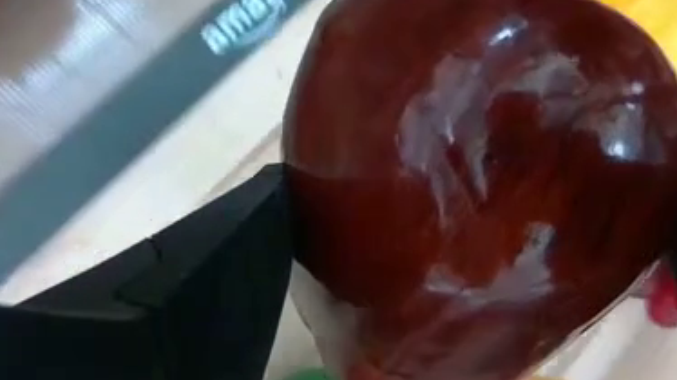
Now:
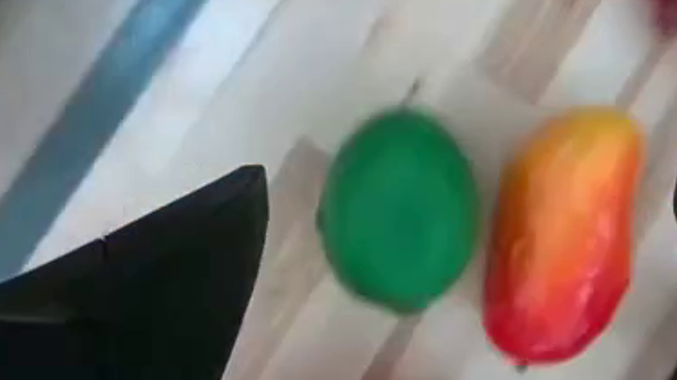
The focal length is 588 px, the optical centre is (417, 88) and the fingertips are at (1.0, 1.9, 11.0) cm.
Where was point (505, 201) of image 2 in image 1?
out of view
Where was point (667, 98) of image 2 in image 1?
[610, 356]
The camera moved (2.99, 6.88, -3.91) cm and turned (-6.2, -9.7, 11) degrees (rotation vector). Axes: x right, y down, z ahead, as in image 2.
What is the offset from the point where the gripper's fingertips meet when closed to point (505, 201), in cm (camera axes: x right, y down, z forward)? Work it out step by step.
In image 1: out of view, so can't triangulate
Depth ≈ 26.3 cm
Right of the camera = (x − centre x) × depth ÷ focal length = (505 − 417) × 26.3 ÷ 588 = 3.9 cm
Down from the camera = (y − centre y) × depth ÷ focal length = (201 − 88) × 26.3 ÷ 588 = 5.1 cm
Offset = (right, down, depth) − fingertips = (3.9, 5.1, 26.3) − (1.0, 1.9, 11.0) = (2.9, 3.2, 15.3) cm
Would closing now pinch that exact spot? no
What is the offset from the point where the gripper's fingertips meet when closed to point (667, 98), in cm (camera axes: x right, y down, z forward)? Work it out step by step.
In image 1: (610, 356)
Lens distortion: small
Corrected for the turn = (610, 356) rotated by (6.2, 9.7, -11) degrees = (762, 248)
Parallax in y = 248 − 98 = 150 px
Pixels from centre = 248 − 88 = 160 px
Depth = (focal length × move down − pixels from centre × move ahead) ÷ parallax = (588 × 6.88 − 160 × (-3.91)) ÷ 150 = (4045.44 − (-625.6)) ÷ 150 = 4671.04 ÷ 150 = 31.1 cm
Right of the camera = (x − centre x) × depth ÷ focal length = (667 − 417) × 31.1 ÷ 588 = 13.2 cm
Down from the camera = (y − centre y) × depth ÷ focal length = (98 − 88) × 31.1 ÷ 588 = 0.5 cm
Offset = (right, down, depth) − fingertips = (13.2, 0.5, 31.1) − (1.0, 1.9, 11.0) = (12.2, -1.4, 20.1) cm
Would closing now pinch that exact spot? no
